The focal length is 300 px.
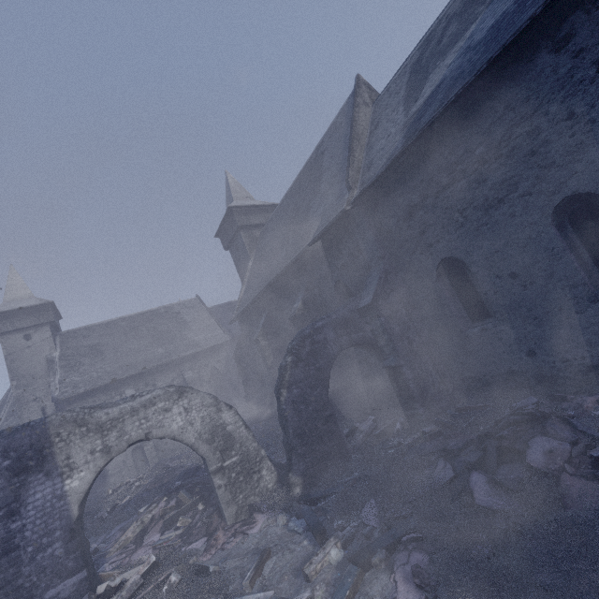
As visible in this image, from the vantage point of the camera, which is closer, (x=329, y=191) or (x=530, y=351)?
(x=530, y=351)

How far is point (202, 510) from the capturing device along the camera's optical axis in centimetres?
925

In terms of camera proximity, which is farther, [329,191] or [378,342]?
[329,191]

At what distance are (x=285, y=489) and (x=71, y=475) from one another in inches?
198

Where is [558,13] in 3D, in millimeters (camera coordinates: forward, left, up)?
(5523, -4773, 5273)

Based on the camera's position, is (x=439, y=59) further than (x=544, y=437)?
Yes

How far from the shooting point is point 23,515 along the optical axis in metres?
6.29

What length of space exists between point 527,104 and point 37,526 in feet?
44.2

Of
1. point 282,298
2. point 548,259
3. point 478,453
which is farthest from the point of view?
point 282,298

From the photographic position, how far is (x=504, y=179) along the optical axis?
6.81 metres

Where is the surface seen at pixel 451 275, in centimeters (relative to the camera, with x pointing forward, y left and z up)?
(855, -434, 68)

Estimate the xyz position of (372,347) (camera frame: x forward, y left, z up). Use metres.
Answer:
(10.16, -2.46, -1.63)

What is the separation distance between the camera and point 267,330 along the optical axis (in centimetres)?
1641

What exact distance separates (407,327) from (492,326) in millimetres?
2200

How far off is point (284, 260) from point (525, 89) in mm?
10234

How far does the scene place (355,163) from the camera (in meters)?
10.8

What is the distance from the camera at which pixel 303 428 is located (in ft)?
26.4

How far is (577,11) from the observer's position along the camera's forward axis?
5340mm

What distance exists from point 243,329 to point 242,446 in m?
12.5

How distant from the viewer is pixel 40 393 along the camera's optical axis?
74.7ft

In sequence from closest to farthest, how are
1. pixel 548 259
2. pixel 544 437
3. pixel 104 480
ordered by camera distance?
pixel 544 437 < pixel 548 259 < pixel 104 480

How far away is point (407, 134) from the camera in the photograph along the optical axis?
8500 mm

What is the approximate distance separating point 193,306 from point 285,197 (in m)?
17.4
